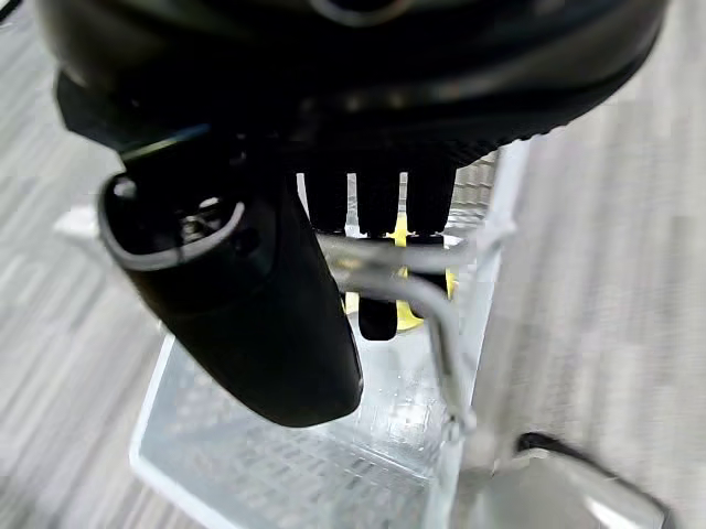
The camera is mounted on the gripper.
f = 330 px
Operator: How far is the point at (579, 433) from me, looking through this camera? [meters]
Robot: 0.53 meters
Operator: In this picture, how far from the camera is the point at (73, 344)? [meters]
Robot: 0.83 meters
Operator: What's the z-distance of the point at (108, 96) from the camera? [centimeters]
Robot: 5 centimeters
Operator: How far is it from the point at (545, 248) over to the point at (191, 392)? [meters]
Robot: 0.66 meters
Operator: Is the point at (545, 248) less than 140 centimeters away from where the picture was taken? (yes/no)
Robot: Yes
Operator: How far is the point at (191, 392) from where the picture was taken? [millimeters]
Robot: 320 millimeters
